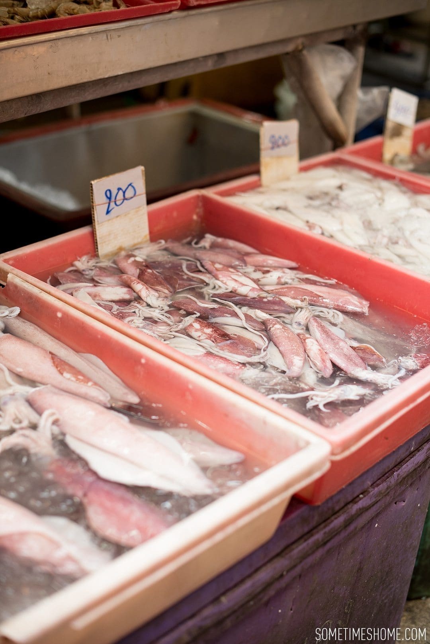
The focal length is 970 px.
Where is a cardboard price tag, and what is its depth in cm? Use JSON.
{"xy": [119, 211], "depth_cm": 133.4}
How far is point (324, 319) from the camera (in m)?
1.25
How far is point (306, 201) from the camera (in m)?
1.53
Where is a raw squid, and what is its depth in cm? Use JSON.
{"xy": [118, 443], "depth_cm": 99.8}
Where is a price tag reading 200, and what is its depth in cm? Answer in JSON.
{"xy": [118, 194], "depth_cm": 132.0}
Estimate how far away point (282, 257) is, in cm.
141.6
